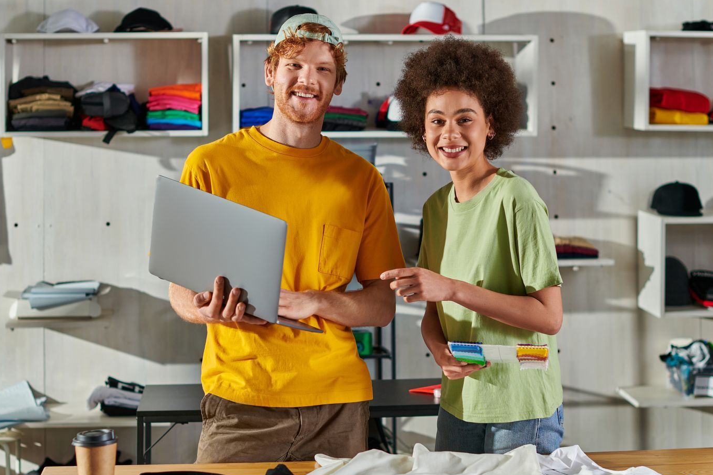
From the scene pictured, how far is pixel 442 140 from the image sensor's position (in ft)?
6.29

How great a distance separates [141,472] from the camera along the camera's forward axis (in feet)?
5.19

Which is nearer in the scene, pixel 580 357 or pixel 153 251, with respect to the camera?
pixel 153 251

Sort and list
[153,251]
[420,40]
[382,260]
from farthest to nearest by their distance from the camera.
[420,40] → [382,260] → [153,251]

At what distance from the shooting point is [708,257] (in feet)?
13.1

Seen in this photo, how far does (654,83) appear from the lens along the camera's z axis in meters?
3.96

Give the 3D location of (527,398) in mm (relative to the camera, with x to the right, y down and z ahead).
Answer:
(373, 351, 1785)

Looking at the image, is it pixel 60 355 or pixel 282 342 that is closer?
pixel 282 342

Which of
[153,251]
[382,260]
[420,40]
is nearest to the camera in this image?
[153,251]

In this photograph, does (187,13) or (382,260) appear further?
(187,13)

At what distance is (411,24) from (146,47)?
1.20 metres

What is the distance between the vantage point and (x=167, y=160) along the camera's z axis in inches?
148

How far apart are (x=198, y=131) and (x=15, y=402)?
144 centimetres

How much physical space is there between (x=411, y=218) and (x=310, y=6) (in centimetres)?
107

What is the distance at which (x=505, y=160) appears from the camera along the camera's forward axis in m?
3.91

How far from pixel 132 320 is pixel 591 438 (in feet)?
7.43

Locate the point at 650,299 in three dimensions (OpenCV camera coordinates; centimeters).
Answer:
(136, 29, 383)

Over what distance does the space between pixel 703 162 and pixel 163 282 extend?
2.63m

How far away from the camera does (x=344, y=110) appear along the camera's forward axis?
11.7 feet

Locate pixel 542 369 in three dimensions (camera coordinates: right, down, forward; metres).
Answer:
(0.41, 0.29, 1.80)

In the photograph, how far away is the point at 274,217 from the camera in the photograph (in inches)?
60.3

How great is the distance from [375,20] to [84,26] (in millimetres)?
1288

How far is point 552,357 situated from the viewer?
1.83m
